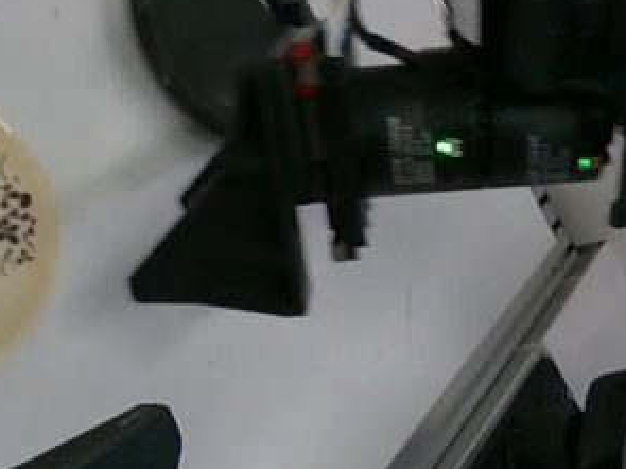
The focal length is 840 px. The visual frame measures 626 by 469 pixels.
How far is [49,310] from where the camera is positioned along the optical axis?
0.441 m

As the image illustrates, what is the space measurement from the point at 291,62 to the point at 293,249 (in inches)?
2.75

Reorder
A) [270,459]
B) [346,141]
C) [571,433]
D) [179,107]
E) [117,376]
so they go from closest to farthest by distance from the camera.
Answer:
[346,141]
[117,376]
[270,459]
[179,107]
[571,433]

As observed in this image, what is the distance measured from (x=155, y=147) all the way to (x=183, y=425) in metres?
0.163

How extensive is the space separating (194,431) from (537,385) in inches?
13.00

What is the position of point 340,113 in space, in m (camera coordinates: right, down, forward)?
(0.011, -0.046, 0.329)

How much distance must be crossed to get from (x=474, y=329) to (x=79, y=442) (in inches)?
22.24

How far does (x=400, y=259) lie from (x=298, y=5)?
19.2cm

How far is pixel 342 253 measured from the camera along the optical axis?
36.3 centimetres

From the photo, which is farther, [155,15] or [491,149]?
[155,15]

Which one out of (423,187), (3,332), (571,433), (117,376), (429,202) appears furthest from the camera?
(429,202)

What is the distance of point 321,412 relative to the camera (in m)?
0.535

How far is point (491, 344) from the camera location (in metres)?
0.674

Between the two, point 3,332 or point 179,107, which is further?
point 179,107

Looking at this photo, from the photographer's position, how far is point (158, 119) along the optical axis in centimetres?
52.0

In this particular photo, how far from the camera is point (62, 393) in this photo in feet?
1.412

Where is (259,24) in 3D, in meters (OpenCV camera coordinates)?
(-0.033, -0.139, 0.588)

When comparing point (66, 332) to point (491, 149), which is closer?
point (491, 149)

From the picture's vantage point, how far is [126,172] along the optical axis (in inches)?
19.49

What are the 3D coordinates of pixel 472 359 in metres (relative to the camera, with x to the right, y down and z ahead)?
(0.127, 0.100, 0.651)

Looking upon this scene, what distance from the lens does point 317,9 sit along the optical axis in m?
0.650

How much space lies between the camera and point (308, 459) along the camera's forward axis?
51.7 cm

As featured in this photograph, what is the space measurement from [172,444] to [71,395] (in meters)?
0.296
